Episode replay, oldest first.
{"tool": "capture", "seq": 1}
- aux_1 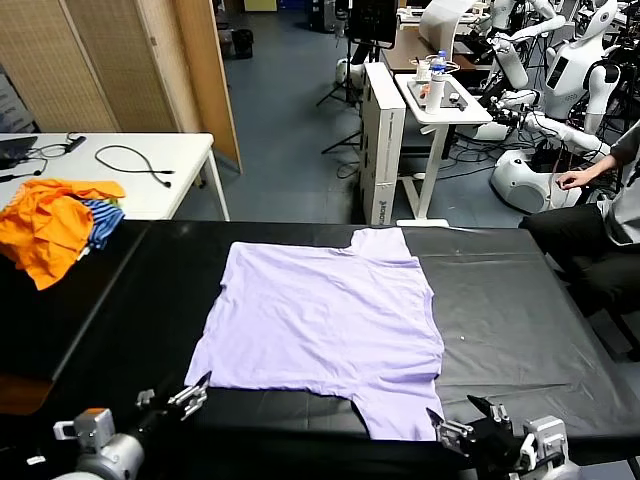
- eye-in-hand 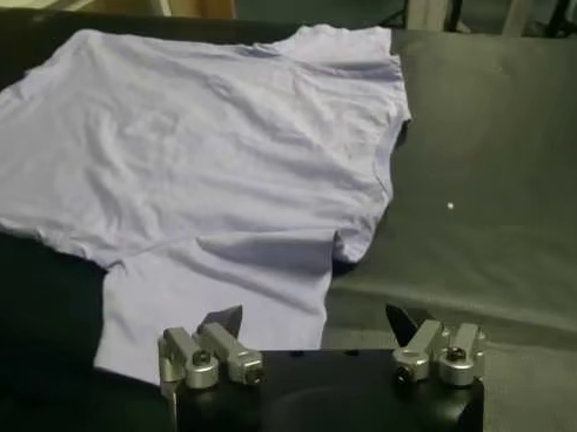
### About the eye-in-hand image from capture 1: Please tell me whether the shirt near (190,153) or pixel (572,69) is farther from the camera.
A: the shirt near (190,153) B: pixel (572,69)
B

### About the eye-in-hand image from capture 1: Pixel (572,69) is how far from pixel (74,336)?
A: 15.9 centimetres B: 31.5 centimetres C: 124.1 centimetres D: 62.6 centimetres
D

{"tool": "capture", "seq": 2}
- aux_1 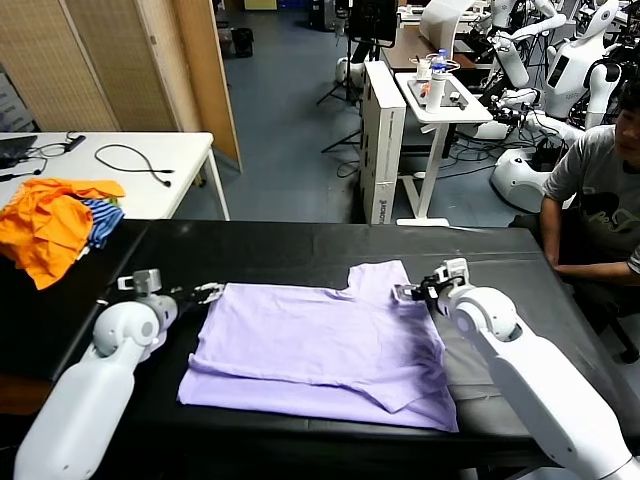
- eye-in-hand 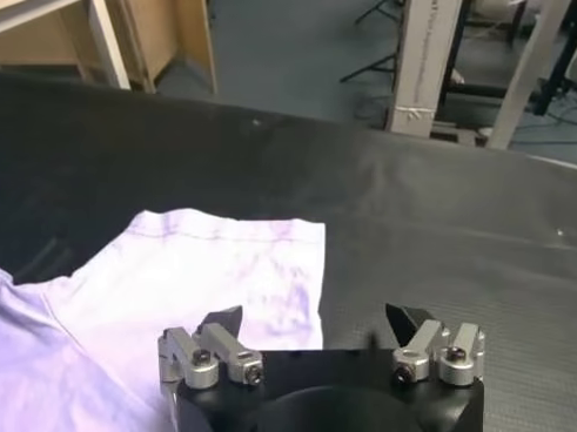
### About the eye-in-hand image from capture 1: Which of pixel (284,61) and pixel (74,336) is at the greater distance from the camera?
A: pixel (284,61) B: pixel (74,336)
A

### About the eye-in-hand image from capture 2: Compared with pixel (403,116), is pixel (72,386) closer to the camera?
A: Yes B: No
A

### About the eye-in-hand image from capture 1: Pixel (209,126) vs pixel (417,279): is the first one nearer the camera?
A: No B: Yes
A

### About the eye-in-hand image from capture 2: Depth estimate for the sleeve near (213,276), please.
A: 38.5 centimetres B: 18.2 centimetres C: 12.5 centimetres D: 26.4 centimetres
D

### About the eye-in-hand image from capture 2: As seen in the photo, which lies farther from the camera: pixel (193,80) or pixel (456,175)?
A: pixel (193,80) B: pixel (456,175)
A

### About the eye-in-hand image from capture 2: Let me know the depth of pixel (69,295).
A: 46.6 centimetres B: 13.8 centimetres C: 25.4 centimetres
C

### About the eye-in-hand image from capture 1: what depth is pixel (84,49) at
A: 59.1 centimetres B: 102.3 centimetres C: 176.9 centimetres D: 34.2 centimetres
A

